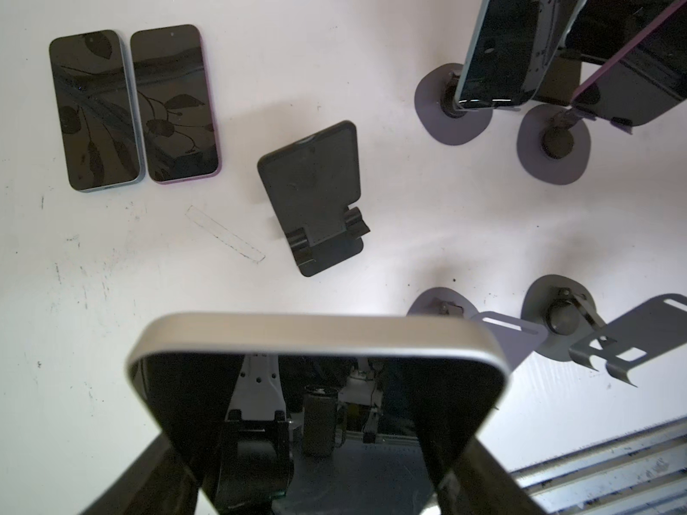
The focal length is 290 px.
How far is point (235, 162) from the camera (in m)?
0.299
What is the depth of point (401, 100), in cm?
31.2
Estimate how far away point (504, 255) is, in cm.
30.6
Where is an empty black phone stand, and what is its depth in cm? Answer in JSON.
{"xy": [311, 197], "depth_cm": 21.1}
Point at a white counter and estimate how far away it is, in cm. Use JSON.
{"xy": [41, 312], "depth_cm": 27.9}
